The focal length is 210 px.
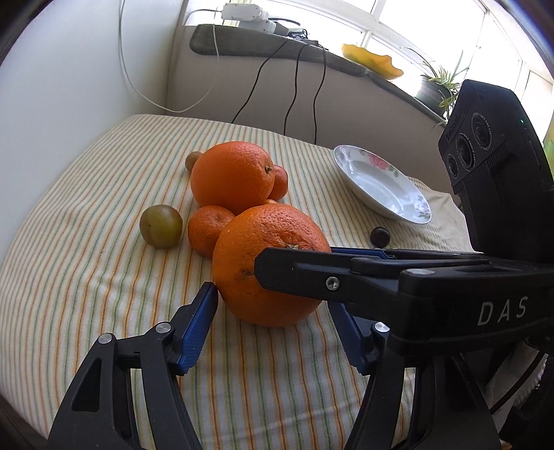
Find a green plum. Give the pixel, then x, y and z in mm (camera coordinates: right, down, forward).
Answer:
[161,225], at (-76, -3, 131)

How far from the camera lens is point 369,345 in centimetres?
6.6

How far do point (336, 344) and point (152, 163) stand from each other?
0.830 ft

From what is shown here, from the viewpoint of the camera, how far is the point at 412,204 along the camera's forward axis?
0.924 ft

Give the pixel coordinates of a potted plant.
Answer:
(432, 90)

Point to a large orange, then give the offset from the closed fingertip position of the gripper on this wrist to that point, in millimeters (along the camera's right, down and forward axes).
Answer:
(243,252), offset (-14, -24, -30)

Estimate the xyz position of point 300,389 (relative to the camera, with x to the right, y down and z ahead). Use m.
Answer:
(0.017, 0.097, 0.101)

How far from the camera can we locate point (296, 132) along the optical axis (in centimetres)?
49.5

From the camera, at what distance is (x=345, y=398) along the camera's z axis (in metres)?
0.101

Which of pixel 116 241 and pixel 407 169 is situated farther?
pixel 407 169

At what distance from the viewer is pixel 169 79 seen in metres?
0.376

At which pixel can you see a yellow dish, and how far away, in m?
[372,64], 0.365 m

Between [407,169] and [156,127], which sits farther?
[407,169]

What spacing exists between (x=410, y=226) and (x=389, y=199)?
2.15 inches

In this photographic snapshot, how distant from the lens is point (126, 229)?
143 millimetres

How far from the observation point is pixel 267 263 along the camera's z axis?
0.088 m

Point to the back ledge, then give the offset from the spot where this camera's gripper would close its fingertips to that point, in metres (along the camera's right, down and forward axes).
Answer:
(294, 53), offset (0.048, -0.421, 0.213)

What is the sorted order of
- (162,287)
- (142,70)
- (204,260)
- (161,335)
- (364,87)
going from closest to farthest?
1. (161,335)
2. (162,287)
3. (204,260)
4. (142,70)
5. (364,87)

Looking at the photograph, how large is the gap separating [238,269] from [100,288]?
4.01 inches

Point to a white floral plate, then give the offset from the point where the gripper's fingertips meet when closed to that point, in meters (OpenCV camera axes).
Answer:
[408, 204], offset (0.214, -0.075, 0.153)

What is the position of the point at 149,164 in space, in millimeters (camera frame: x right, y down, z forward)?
(-142, -76, 206)

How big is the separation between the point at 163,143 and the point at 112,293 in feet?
0.689

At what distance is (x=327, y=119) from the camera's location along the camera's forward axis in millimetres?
473
